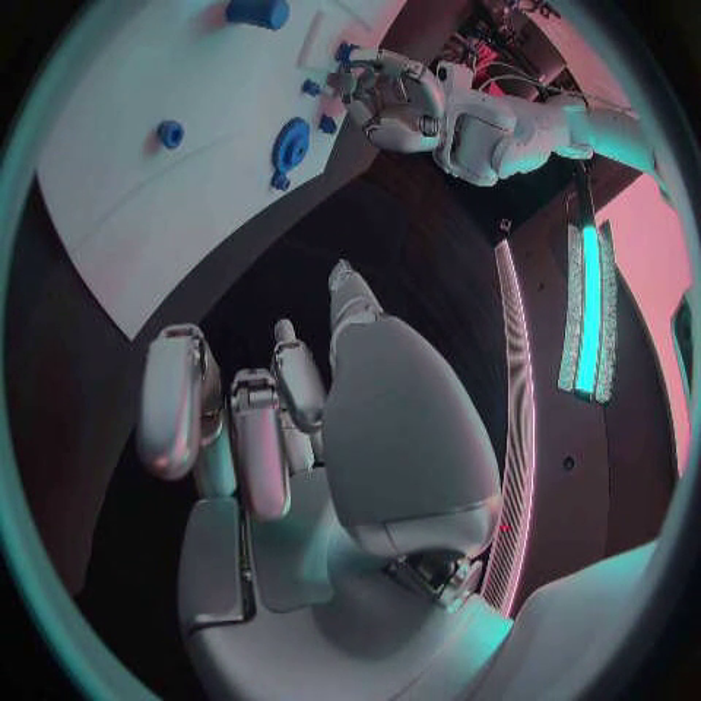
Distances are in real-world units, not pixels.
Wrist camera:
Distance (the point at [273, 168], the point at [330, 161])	20.1 centimeters
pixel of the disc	[291, 148]
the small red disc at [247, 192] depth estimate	not in the image
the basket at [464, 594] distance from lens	no basket in this image
